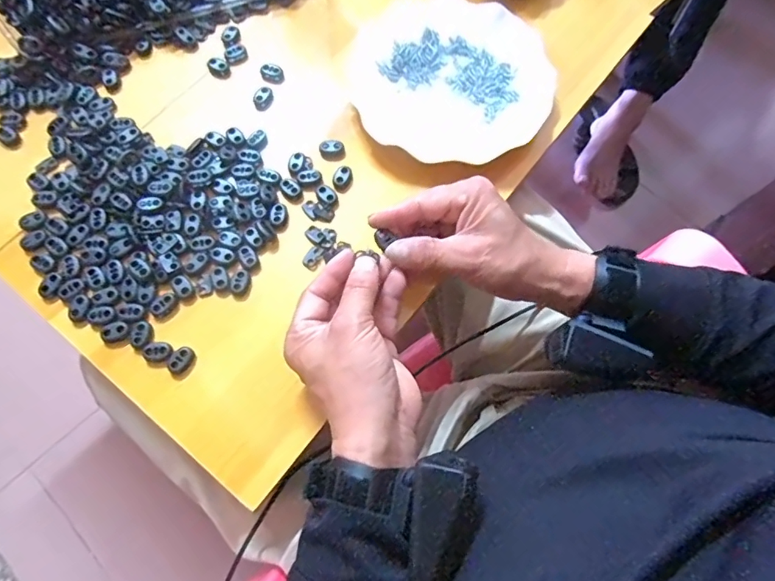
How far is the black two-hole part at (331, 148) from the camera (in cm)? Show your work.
Edge pixels: (318, 149), (345, 149)
Physical size ≈ 2.3 cm
Size in pixels = 345 − 318 = 27 px
Focal length ≈ 480 px
Depth = focal length × physical size / size in pixels = 480 × 2.3 / 27 = 40.9 cm
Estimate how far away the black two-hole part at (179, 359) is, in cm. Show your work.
Edge pixels: (190, 348), (170, 372)
Physical size ≈ 2.4 cm
Size in pixels = √((190 − 170)² + (372 − 348)²) = 31 px
Depth = focal length × physical size / size in pixels = 480 × 2.4 / 31 = 37.2 cm
